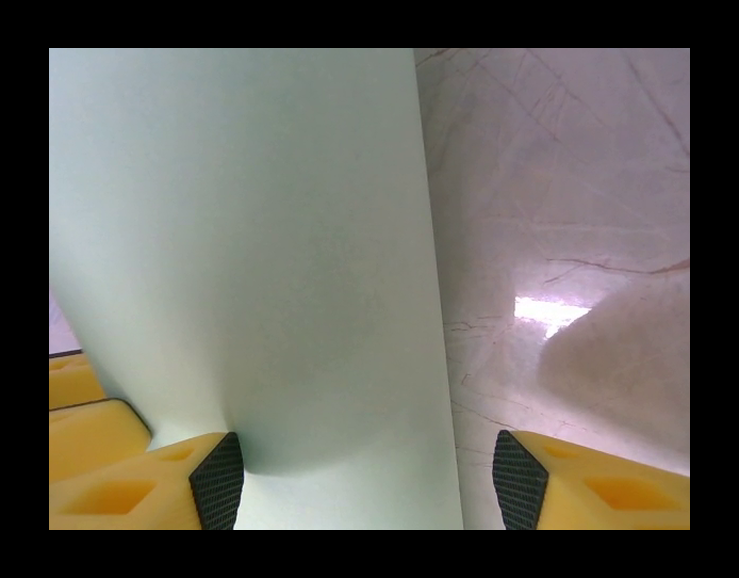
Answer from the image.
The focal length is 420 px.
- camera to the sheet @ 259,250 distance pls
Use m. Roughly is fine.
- 0.09 m
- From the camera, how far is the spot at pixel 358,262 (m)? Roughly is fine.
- 0.09 m
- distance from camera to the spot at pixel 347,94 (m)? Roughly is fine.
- 0.08 m
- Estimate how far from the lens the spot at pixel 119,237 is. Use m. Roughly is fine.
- 0.09 m
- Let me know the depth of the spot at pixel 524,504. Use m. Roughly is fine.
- 0.08 m
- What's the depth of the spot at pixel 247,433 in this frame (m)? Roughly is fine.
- 0.10 m
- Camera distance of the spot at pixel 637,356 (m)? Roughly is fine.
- 0.08 m
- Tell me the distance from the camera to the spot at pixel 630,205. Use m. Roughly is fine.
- 0.07 m
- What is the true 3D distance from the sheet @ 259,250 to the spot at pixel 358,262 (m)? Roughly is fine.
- 0.02 m
